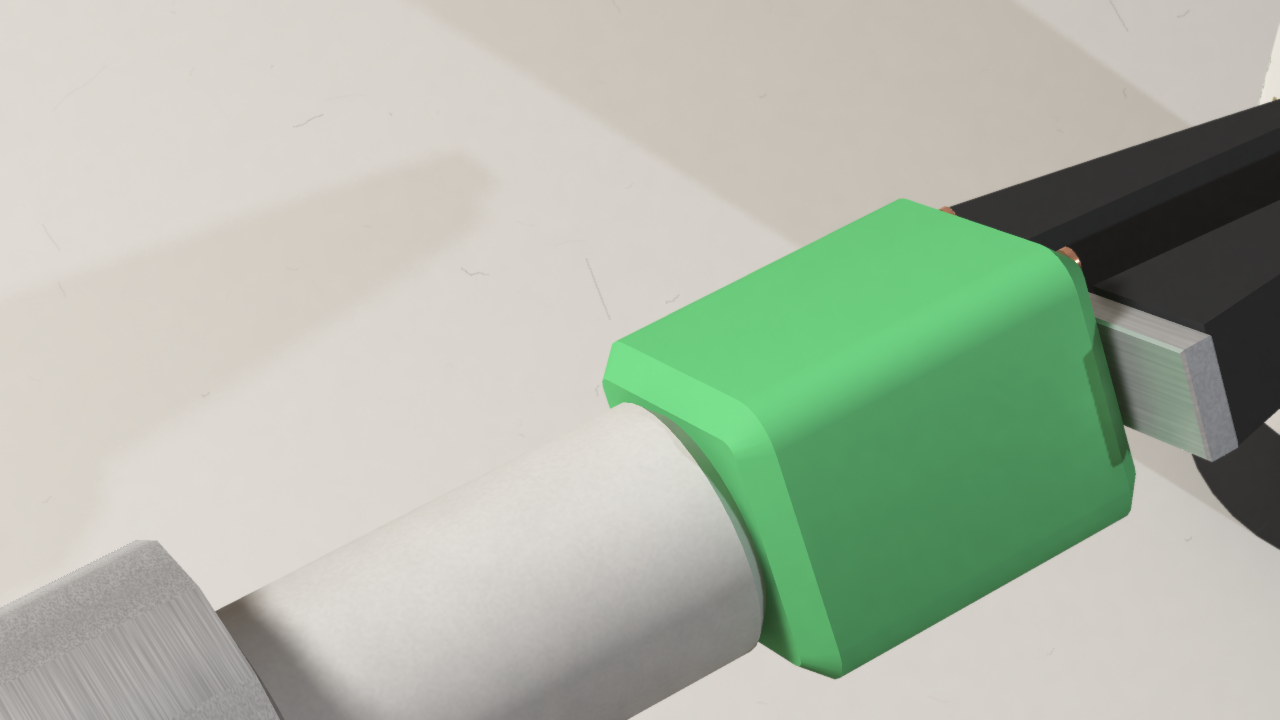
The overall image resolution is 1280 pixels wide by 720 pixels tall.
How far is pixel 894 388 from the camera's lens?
43.1 cm

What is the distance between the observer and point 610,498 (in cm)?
42.8

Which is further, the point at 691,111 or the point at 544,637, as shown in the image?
the point at 691,111

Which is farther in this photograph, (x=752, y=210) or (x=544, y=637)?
(x=752, y=210)

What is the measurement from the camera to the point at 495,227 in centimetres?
75.3

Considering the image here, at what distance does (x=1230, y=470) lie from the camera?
2.273 feet

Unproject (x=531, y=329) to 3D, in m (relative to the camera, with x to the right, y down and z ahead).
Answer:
(-0.027, -0.008, 0.734)

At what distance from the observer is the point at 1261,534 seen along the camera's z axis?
2.285 ft

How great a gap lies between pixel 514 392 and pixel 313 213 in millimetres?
77

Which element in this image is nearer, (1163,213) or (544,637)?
(544,637)

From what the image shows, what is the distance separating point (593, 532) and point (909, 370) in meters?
0.052

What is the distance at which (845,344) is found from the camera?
1.425 feet

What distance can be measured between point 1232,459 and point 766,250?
0.132 m

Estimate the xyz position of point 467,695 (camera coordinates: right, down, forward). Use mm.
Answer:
(-24, 47, 416)

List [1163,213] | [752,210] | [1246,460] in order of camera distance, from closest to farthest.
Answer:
1. [1163,213]
2. [1246,460]
3. [752,210]

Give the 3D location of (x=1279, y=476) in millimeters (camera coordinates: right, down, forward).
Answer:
(147, 27, 677)

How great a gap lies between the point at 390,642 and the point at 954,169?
38.0 centimetres

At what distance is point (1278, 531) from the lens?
2.268 ft

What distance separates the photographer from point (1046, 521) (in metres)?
0.450

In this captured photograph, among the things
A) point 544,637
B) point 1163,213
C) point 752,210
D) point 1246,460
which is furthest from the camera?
point 752,210

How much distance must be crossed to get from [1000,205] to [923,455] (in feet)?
0.261

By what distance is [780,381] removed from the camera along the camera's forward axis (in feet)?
1.409

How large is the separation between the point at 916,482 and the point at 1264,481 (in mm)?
267
